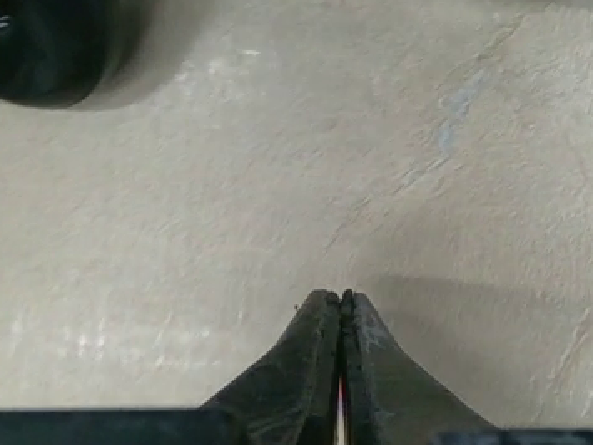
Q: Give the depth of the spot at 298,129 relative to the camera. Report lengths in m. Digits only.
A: 0.164
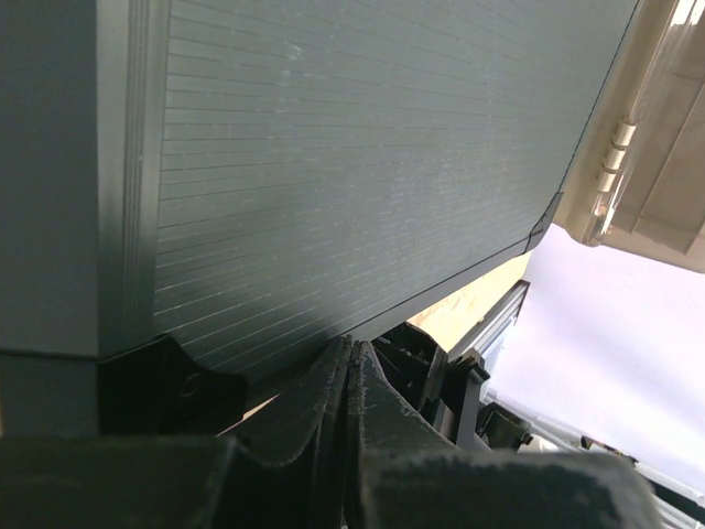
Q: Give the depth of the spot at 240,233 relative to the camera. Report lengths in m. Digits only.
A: 0.097
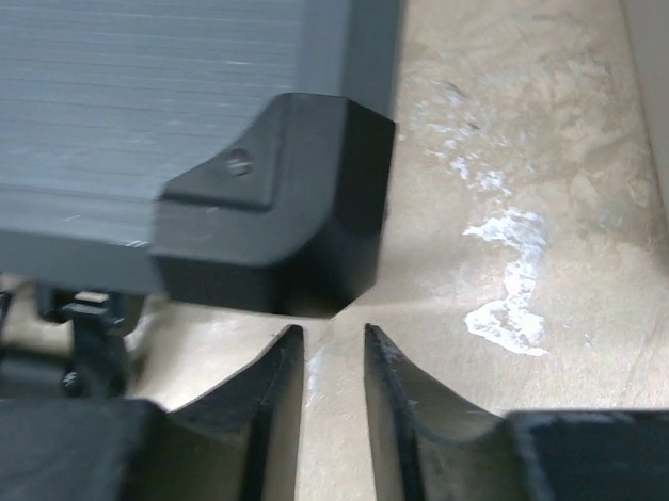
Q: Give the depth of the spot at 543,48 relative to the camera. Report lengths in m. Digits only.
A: 0.196
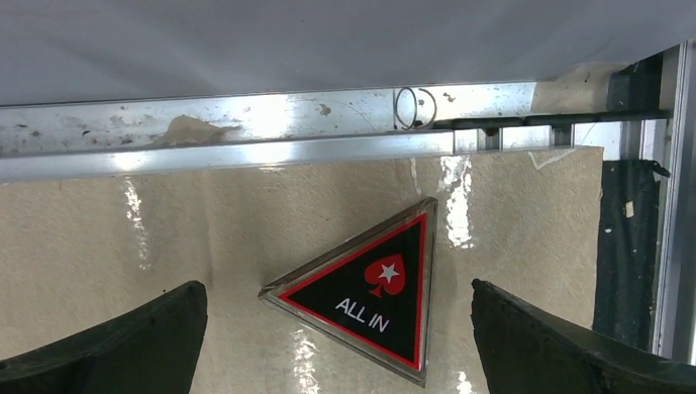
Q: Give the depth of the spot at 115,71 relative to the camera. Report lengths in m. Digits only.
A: 0.148
